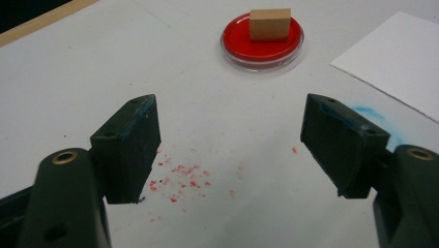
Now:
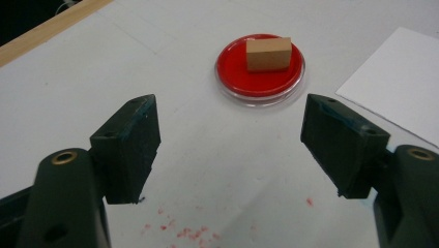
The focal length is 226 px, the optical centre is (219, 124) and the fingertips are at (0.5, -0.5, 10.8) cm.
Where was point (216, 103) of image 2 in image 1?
[219, 68]
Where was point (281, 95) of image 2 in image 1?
[279, 61]
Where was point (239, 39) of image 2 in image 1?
[245, 14]
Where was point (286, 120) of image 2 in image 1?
[283, 84]
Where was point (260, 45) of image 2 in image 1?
[262, 15]
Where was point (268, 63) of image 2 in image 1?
[269, 31]
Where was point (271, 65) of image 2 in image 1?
[272, 34]
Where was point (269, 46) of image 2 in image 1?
[271, 15]
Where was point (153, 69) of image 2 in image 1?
[165, 39]
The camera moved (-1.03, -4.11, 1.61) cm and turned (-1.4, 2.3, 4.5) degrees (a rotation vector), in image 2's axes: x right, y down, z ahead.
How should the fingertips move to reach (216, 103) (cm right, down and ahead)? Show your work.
Match in image 1: (219, 68)
Lens distortion: small
Corrected for the turn = (219, 68) rotated by (1.4, -2.3, -4.5) degrees = (205, 63)
Shift in y = 63 - 103 = -40 px
Pixels from centre = 63 - 124 = -61 px
Depth = (focal length * move down - pixels from centre * move ahead) / shift = (226 * (-4.11) - (-61) * 1.61) / (-40) = (-928.86 - (-98.21)) / (-40) = -830.65 / (-40) = 20.8 cm
Right of the camera = (x - centre x) * depth / focal length = (216 - 219) * 20.8 / 226 = -0.3 cm
Down from the camera = (y - centre y) * depth / focal length = (103 - 124) * 20.8 / 226 = -1.9 cm
Offset = (right, down, depth) - fingertips = (-0.3, -1.9, 20.8) - (0.5, -0.5, 10.8) = (-0.8, -1.4, 10.0) cm
If I closed now, would that point be between the fingertips? no
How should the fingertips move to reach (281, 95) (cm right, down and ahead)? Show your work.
Match in image 1: (279, 61)
Lens distortion: small
Corrected for the turn = (279, 61) rotated by (1.4, -2.3, -4.5) degrees = (264, 51)
Shift in y = 51 - 95 = -44 px
Pixels from centre = 51 - 124 = -73 px
Depth = (focal length * move down - pixels from centre * move ahead) / shift = (226 * (-4.11) - (-73) * 1.61) / (-44) = (-928.86 - (-117.53)) / (-44) = -811.33 / (-44) = 18.4 cm
Right of the camera = (x - centre x) * depth / focal length = (281 - 219) * 18.4 / 226 = 5.0 cm
Down from the camera = (y - centre y) * depth / focal length = (95 - 124) * 18.4 / 226 = -2.4 cm
Offset = (right, down, depth) - fingertips = (5.0, -2.4, 18.4) - (0.5, -0.5, 10.8) = (4.5, -1.9, 7.6) cm
If I closed now, would that point be between the fingertips? no
